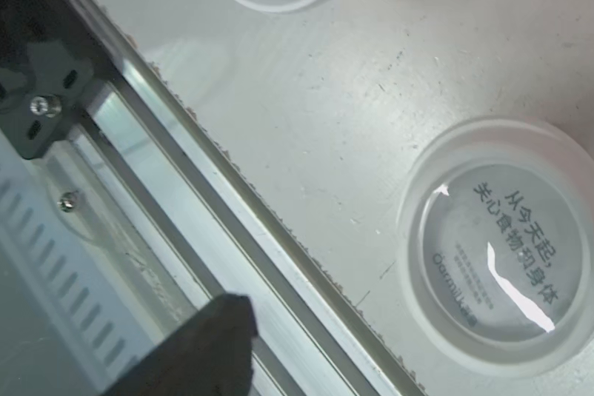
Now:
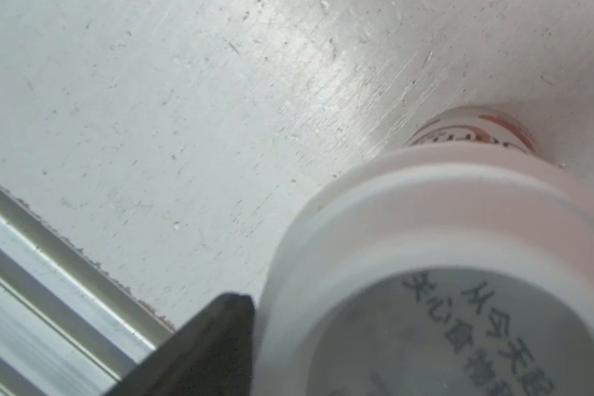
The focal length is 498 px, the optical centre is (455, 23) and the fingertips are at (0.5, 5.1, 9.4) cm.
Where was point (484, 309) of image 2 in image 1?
[517, 207]
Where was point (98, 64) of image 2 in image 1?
[304, 98]
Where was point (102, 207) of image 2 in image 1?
[297, 190]
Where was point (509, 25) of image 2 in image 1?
[553, 71]
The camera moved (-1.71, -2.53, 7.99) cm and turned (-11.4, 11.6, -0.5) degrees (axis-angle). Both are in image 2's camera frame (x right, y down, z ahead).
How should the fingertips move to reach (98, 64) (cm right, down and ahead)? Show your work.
Match in image 1: (304, 98)
Lens distortion: small
With the camera's turn undone = (304, 98) rotated by (11.4, -11.6, 0.5) degrees = (187, -2)
Disparity in x = 187 - 98 = 89 px
Pixels from centre = 187 - 455 = -268 px
Depth = (focal length × move right - pixels from centre × move ahead) / disparity = (498 × (-1.71) - (-268) × 7.99) / 89 = (-851.58 - (-2141.32)) / 89 = 1289.74 / 89 = 14.5 cm
Right of the camera = (x - centre x) × depth / focal length = (98 - 455) × 14.5 / 498 = -10.4 cm
Down from the camera = (y - centre y) × depth / focal length = (64 - 23) × 14.5 / 498 = 1.2 cm
From the fingertips = (right, down, depth) - fingertips = (-10.4, 1.2, 14.5) - (0.5, 5.1, 9.4) = (-10.9, -3.9, 5.1) cm
Is that point where the fingertips would close? no
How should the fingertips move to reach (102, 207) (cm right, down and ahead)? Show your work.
Match in image 1: (297, 190)
Lens distortion: small
With the camera's turn undone = (297, 190) rotated by (11.4, -11.6, 0.5) degrees = (186, 93)
Disparity in y = 93 - 207 = -114 px
Pixels from centre = 93 - 23 = 70 px
Depth = (focal length × move down - pixels from centre × move ahead) / disparity = (498 × (-2.53) - 70 × 7.99) / (-114) = (-1259.94 - 559.3) / (-114) = -1819.24 / (-114) = 16.0 cm
Right of the camera ≈ -11.5 cm
Down from the camera ≈ 5.5 cm
From the fingertips = (right, down, depth) - fingertips = (-11.5, 5.5, 16.0) - (0.5, 5.1, 9.4) = (-12.0, 0.4, 6.6) cm
Is that point where the fingertips would close? no
